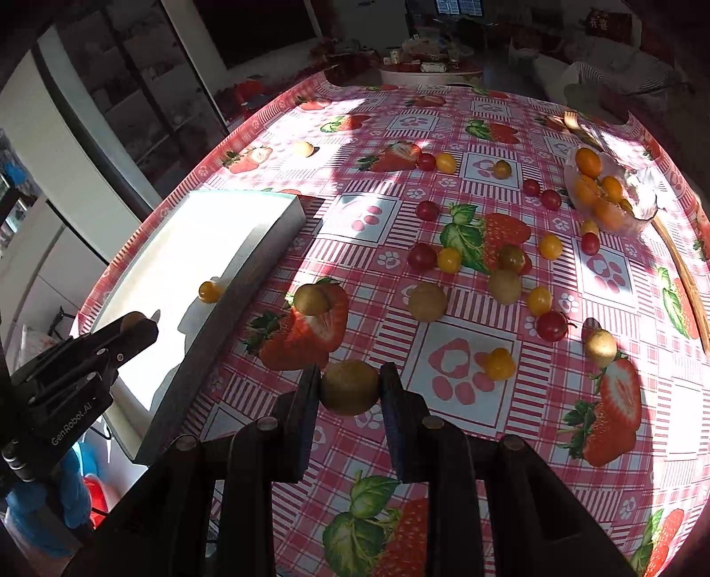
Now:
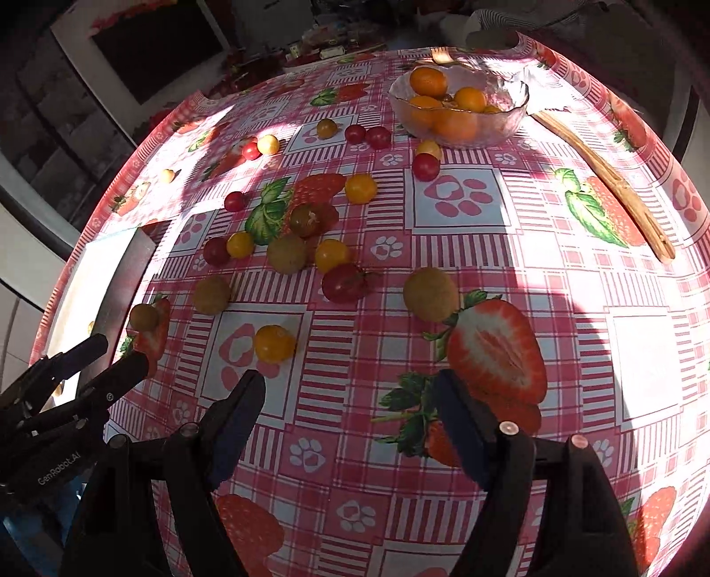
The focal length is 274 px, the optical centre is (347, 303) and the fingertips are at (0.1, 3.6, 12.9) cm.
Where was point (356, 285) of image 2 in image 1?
[563, 331]
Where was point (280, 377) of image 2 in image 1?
[494, 392]
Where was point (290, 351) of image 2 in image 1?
[510, 373]
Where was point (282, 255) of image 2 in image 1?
[509, 288]
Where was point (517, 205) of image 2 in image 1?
[637, 292]
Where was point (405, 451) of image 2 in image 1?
[572, 455]
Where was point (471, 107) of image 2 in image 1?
[614, 196]
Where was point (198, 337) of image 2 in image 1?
[397, 339]
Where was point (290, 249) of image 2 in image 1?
[515, 284]
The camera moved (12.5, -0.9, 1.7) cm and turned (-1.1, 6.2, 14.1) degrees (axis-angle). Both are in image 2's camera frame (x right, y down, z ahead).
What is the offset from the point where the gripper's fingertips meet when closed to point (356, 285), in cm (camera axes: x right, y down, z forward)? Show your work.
In image 1: (563, 331)
Lens distortion: too large to triangulate
Depth by eye: about 13.7 cm
Right of the camera = (x - centre x) * depth / focal length = (356 - 347) * 13.7 / 274 = 0.5 cm
Down from the camera = (y - centre y) * depth / focal length = (285 - 303) * 13.7 / 274 = -0.9 cm
From the fingertips = (right, down, depth) - fingertips = (0.5, -0.9, 13.7) - (0.1, 3.6, 12.9) = (0.4, -4.5, 0.8) cm
If I closed now, would that point be between the fingertips? no
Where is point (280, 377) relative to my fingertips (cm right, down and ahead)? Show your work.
In image 1: (494, 392)
Lens distortion: too large to triangulate
Depth by eye: about 14.3 cm
Right of the camera: about -3.7 cm
Down from the camera: about 4.1 cm
From the fingertips = (right, down, depth) - fingertips = (-3.7, 4.1, 14.3) - (0.1, 3.6, 12.9) = (-3.8, 0.5, 1.4) cm
If I closed now, would that point be between the fingertips? maybe
